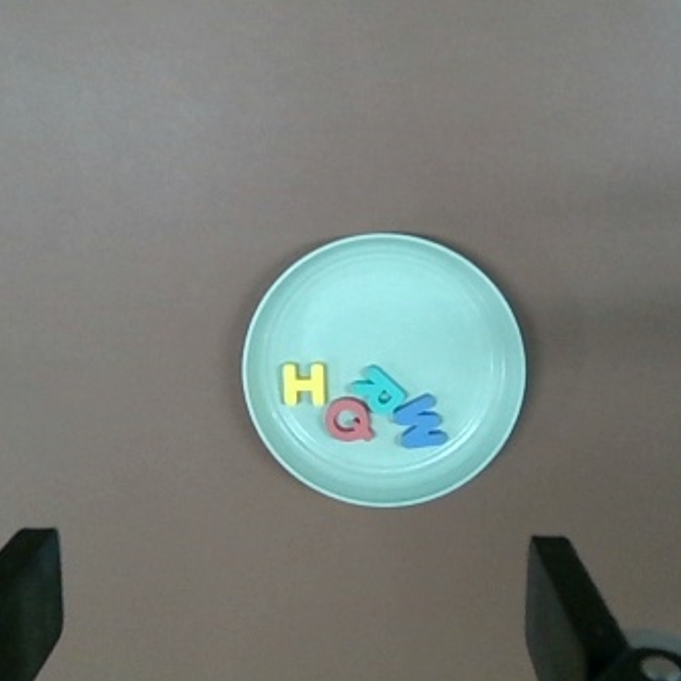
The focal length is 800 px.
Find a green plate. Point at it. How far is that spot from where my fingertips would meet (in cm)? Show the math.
Where the fingertips would meet: at (296, 576), depth: about 16.4 cm
Green plate: at (391, 299), depth: about 57.3 cm
Forward = object depth - fingertip depth = 57.3 - 16.4 = 40.9 cm
Right of the fingertips: about 4.3 cm
Down from the fingertips: about -4.6 cm
Distance = sqrt(forward^2 + right^2 + down^2) = sqrt(40.9^2 + 4.3^2 + (-4.6)^2) = 41.4 cm
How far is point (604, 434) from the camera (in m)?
0.588
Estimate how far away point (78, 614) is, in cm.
62.4
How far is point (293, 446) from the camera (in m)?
0.583
